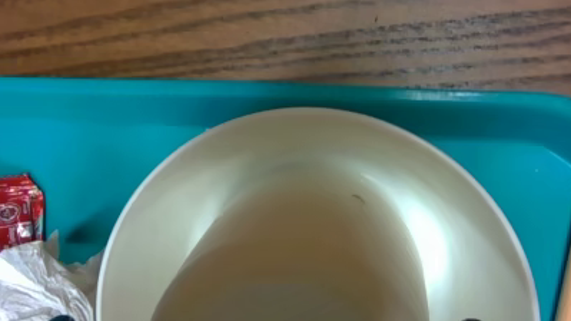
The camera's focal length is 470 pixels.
Camera distance of the teal tray at [98, 118]? [cm] Leave out the unit.
17.7
is the white bowl at [311, 274] further away than 20 centimeters from cam
Write 1 for yes and 0 for no.
0
what is distance of the wrappers at [26, 297] to the camera
[cm] Leave out the unit.
13.2
What's the range from the camera to the point at [189, 13]? [cm] Leave out the unit.
17.6
How far into the scene is the point at [57, 58], counting from the camera? [cm] Leave out the unit.
18.4
From where this photo was taken, how far away is the point at [452, 36]? [cm] Leave out the unit.
16.4
What's the z-distance of the point at [418, 102] from the camera? [cm] Leave out the unit.
15.3
How far is the point at [554, 171] from me, looking through this camera? [cm] Leave out the unit.
16.0
